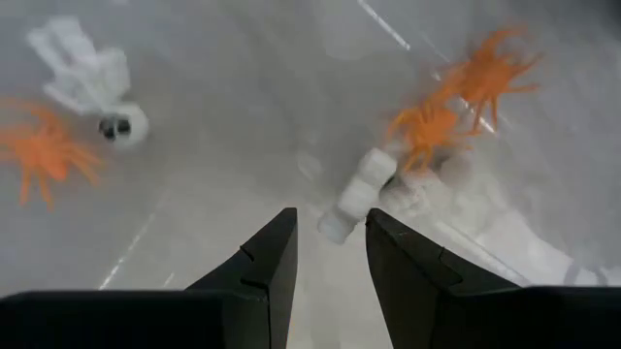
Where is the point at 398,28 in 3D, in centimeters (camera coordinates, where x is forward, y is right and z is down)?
(9.8, 2.8, -4.5)

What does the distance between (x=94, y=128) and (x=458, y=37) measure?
4.73 inches

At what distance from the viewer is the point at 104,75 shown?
0.282ft

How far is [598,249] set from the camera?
0.524 ft

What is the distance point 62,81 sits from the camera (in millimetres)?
84

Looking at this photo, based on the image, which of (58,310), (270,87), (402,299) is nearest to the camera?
(58,310)

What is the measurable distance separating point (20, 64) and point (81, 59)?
0.020 m

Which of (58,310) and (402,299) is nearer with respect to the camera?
(58,310)

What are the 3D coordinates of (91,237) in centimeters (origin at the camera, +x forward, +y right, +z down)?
(11.8, -8.2, 2.4)

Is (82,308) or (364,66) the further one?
(364,66)

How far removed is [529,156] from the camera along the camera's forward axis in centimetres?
12.7

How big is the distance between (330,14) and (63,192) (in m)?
0.107

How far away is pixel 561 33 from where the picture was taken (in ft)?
0.344

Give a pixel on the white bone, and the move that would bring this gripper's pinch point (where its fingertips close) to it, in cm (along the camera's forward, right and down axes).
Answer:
(354, 197), offset (0.4, 0.6, -1.0)

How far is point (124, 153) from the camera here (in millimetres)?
104

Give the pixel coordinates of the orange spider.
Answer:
[426,126]

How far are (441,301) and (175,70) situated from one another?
0.304 ft

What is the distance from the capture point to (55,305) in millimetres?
33

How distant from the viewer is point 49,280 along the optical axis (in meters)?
0.124
